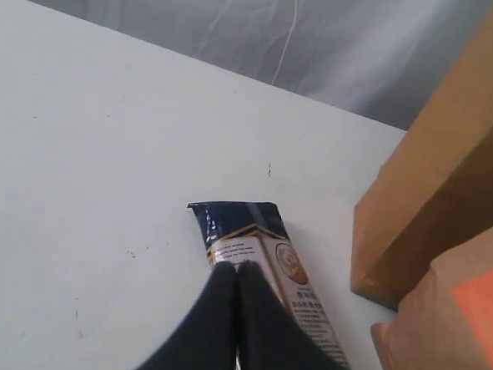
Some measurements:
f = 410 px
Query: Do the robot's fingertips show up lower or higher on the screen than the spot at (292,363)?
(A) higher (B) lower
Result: (A)
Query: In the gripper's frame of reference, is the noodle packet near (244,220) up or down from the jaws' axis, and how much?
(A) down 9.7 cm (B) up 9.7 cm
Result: (A)
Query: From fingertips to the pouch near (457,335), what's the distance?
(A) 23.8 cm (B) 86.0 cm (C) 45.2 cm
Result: (A)
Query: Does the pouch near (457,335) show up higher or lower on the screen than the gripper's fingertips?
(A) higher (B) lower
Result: (B)
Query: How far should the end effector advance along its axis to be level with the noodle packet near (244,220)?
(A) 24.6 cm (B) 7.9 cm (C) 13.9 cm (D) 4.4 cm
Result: (A)
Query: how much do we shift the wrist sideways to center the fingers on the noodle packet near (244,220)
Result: Right 1.1 cm
